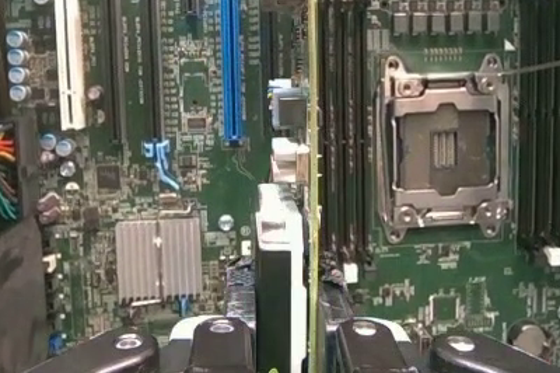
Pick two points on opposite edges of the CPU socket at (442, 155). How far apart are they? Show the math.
Actual span ≈ 8.2 cm
Edges: (442, 75), (442, 225)
Span in pixels = 225 − 75 = 150 px
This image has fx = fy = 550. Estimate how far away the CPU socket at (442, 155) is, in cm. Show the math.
Depth = focal length × actual span ÷ span in pixels = 550 × 8.2 ÷ 150 = 30.1 cm
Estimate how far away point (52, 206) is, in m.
0.29
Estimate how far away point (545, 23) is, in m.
0.30
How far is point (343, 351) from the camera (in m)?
0.10
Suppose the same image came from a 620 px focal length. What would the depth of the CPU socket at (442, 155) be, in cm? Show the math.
Depth = focal length × actual span ÷ span in pixels = 620 × 8.2 ÷ 150 = 33.9 cm
